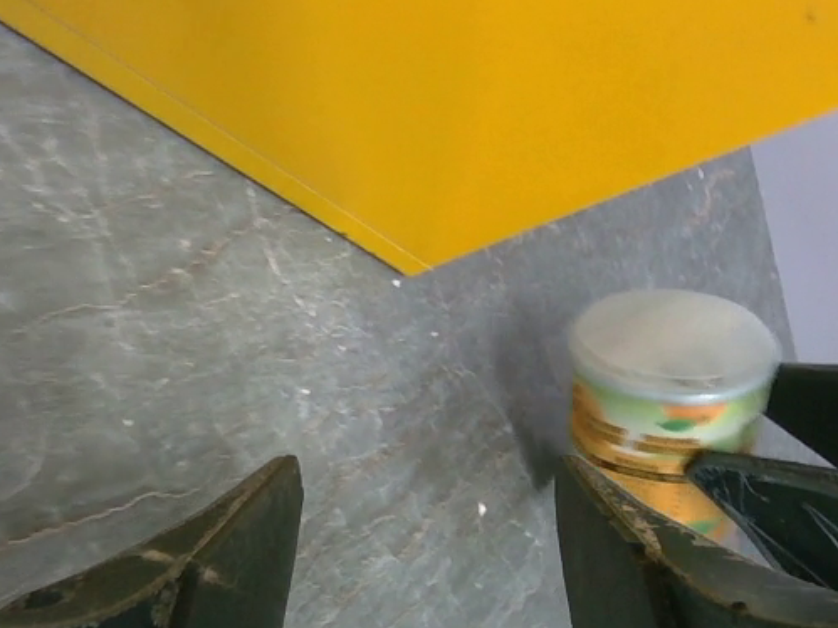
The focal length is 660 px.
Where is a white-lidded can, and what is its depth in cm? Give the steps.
Pixel: (677, 368)
Edge pixels: (574, 377), (757, 429)
Span in the image = √((757 - 574)² + (429 - 377)²) = 190 px
Real span ≈ 6.8 cm
Depth = focal length × real span / span in the image = 660 × 6.8 / 190 = 23.6 cm
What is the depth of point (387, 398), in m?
0.238
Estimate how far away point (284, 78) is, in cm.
16.8
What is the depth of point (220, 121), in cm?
18.6
